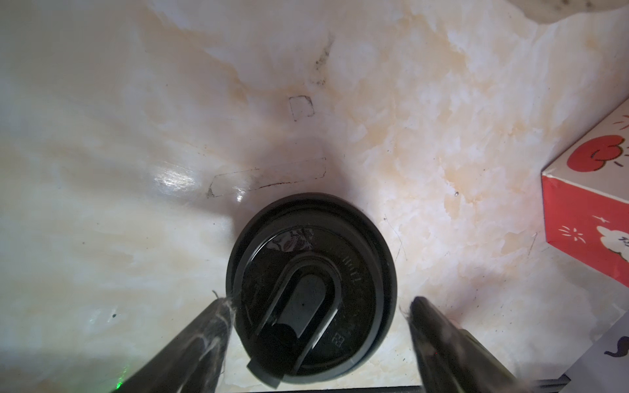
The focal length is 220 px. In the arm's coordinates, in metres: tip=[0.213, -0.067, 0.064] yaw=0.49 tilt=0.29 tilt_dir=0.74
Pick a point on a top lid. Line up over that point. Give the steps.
Top lid: pixel (311, 282)
Where the gripper would land: (313, 306)
Offset right in the image ≈ 0.001 m
Offset up in the image ≈ 0.008 m
Image right, in the arm's axes = (cos(yaw), sin(yaw)) = (cos(0.49), sin(0.49)) = (0.882, 0.471)
Image up, in the arm's axes = (-sin(yaw), cos(yaw)) = (-0.471, 0.882)
Move = offset right × image right + offset up × image up = 0.001 × (0.882, 0.471) + 0.008 × (-0.471, 0.882) = (-0.003, 0.008) m
Goal = tip + move = (0.213, -0.067) + (-0.003, 0.008) = (0.210, -0.059) m
Distance to move = √((-0.003)² + 0.008²) = 0.009 m
Lined up before moving (within 0.02 m)? 0.009 < 0.02, so yes
